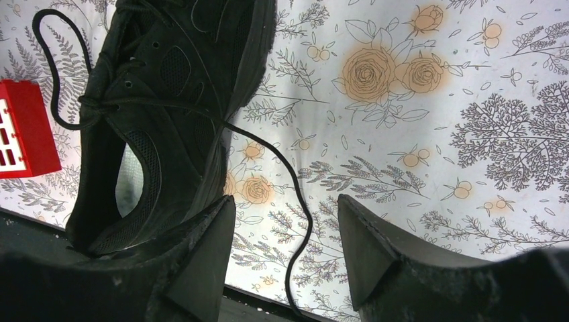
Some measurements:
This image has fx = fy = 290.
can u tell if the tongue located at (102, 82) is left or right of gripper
left
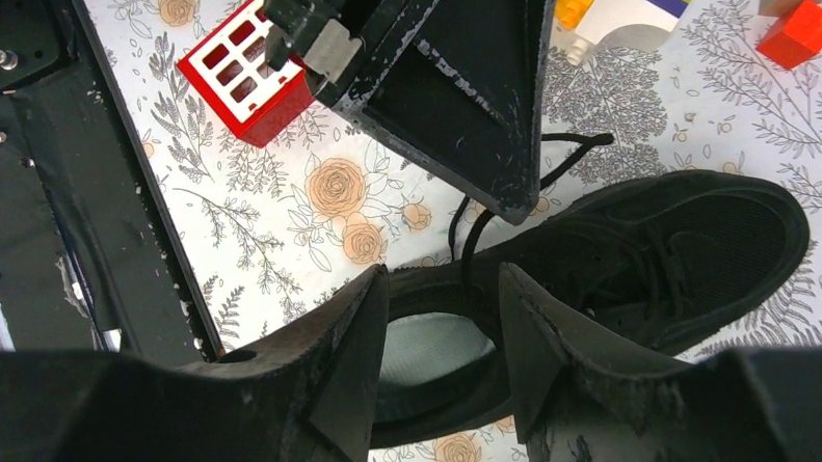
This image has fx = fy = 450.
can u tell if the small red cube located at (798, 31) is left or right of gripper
right
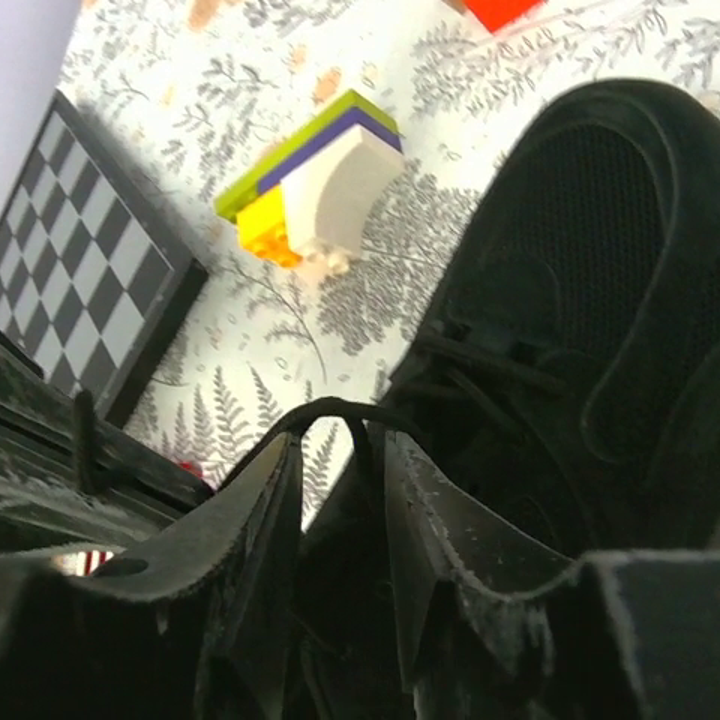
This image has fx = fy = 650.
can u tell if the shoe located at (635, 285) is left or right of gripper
right
